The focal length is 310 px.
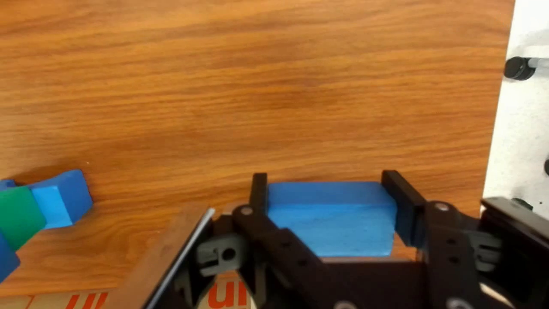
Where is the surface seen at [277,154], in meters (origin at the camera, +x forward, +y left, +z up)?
(0.228, -0.001, 0.001)

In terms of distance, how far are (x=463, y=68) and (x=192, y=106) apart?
0.609ft

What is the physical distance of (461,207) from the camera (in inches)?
9.83

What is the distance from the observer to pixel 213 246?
0.360ft

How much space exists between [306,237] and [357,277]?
58 millimetres

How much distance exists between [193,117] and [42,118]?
0.330ft

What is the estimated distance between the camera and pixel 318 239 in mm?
147

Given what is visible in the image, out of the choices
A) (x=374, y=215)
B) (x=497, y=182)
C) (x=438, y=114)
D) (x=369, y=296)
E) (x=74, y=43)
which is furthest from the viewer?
(x=497, y=182)

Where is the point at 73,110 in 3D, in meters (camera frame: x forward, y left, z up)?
(0.211, 0.136, 0.031)

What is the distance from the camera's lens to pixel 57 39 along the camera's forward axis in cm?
19.7

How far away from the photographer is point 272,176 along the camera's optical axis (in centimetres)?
23.4

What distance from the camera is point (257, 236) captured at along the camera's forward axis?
10.1cm

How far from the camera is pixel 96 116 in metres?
0.21

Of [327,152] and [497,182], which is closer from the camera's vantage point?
[327,152]

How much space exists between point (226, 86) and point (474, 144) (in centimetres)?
18.5

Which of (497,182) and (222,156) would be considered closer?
(222,156)

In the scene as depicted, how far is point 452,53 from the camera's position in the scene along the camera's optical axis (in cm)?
21.0

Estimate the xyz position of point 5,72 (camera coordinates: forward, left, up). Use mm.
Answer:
(202, 174, 53)

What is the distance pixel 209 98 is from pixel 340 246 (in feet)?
0.42

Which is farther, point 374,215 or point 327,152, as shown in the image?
point 327,152

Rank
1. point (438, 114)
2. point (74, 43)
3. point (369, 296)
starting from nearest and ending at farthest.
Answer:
point (369, 296)
point (74, 43)
point (438, 114)

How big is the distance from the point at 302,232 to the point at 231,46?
0.416 ft

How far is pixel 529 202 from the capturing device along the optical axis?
1.13m
